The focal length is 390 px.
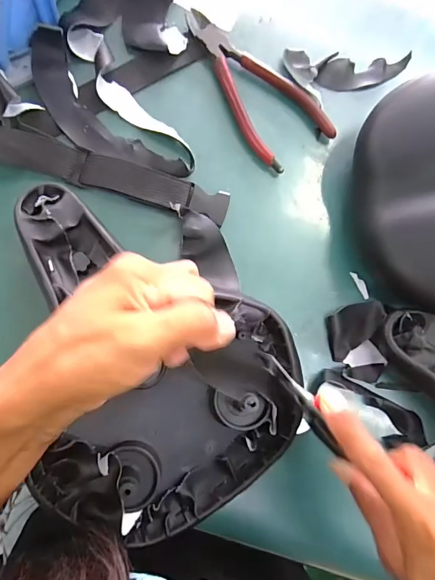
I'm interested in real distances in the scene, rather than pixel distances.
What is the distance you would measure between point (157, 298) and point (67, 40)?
0.839ft

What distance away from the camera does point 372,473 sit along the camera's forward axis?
0.687 feet

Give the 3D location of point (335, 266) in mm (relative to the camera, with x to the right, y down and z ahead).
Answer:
(101, -20, 348)

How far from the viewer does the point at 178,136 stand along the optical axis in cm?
33.0

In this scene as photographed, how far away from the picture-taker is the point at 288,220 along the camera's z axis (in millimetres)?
349

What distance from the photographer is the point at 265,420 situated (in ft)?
0.865

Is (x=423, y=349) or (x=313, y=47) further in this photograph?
(x=313, y=47)

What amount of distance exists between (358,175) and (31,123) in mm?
266

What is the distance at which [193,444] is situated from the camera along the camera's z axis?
27.0 cm

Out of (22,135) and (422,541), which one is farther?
(22,135)

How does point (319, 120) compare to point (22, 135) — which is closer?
point (22, 135)

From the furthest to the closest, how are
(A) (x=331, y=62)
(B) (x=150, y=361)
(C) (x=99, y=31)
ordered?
(A) (x=331, y=62), (C) (x=99, y=31), (B) (x=150, y=361)

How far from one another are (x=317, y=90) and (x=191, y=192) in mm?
153

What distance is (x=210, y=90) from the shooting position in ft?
1.111

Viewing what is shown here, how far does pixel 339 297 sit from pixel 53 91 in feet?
0.953

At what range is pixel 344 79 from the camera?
367 millimetres

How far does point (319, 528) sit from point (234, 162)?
0.311 meters

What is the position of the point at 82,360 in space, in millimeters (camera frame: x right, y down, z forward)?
(-59, 31, 165)

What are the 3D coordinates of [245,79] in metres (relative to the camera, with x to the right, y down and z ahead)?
(0.024, -0.184, 0.349)

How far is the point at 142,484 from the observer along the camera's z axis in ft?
0.805

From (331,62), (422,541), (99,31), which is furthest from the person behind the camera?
(331,62)

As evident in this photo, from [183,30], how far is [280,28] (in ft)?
0.297

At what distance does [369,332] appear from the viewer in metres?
0.337
